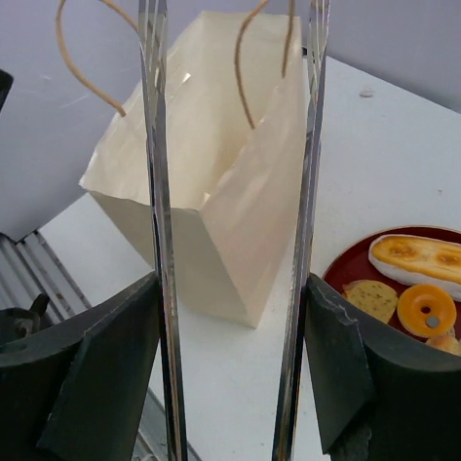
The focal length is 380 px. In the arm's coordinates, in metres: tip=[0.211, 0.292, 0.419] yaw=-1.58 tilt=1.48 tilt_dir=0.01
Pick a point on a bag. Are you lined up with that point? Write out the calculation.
Bag: at (234, 174)
Going straight down, the gripper lands at: (306, 429)
Gap right in the picture ≈ -0.028 m
Gap up in the picture ≈ 0.161 m
Picture right, in the arm's axes = (cos(yaw), sin(yaw)) = (cos(-1.58), sin(-1.58)) = (-0.009, -1.000)
Picture up, in the arm's axes = (-sin(yaw), cos(yaw)) = (1.000, -0.009)
Move = gap right · picture right + gap up · picture up = -0.028 · (-0.009, -1.000) + 0.161 · (1.000, -0.009) = (0.161, 0.027) m
Goal = tip + move = (0.211, 0.292) + (0.161, 0.027) = (0.372, 0.319) m
Distance to move = √(0.161² + 0.027²) = 0.163 m
Lined up (within 0.02 m)? 0.163 ≥ 0.02, so no
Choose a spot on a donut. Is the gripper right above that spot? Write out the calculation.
Donut: at (427, 309)
Going straight down, the gripper lands at: (306, 429)
Gap right in the picture ≈ 0.169 m
Gap up in the picture ≈ 0.133 m
Picture right, in the arm's axes = (cos(yaw), sin(yaw)) = (cos(-1.58), sin(-1.58)) = (-0.009, -1.000)
Picture up, in the arm's axes = (-sin(yaw), cos(yaw)) = (1.000, -0.009)
Move = gap right · picture right + gap up · picture up = 0.169 · (-0.009, -1.000) + 0.133 · (1.000, -0.009) = (0.131, -0.170) m
Goal = tip + move = (0.211, 0.292) + (0.131, -0.170) = (0.342, 0.122) m
Distance to move = √(0.131² + (-0.170)²) = 0.215 m
Lined up (within 0.02 m)? 0.215 ≥ 0.02, so no
